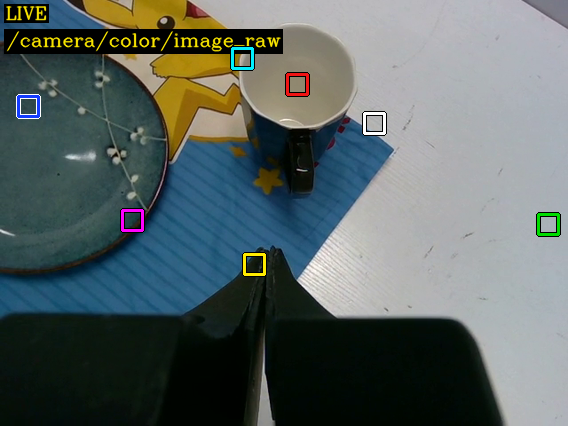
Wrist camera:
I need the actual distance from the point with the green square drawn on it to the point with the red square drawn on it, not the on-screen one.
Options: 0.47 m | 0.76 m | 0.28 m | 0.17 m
0.28 m
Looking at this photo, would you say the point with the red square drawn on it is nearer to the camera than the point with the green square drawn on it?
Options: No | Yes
Yes
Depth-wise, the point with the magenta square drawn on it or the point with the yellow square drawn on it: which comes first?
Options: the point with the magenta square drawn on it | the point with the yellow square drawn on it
the point with the yellow square drawn on it
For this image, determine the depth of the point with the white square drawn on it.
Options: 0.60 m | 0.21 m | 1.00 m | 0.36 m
0.36 m
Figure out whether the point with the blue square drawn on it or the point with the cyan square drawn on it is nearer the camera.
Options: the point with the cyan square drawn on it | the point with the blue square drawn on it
the point with the cyan square drawn on it
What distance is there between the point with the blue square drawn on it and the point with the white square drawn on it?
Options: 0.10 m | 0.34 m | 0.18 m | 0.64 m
0.34 m
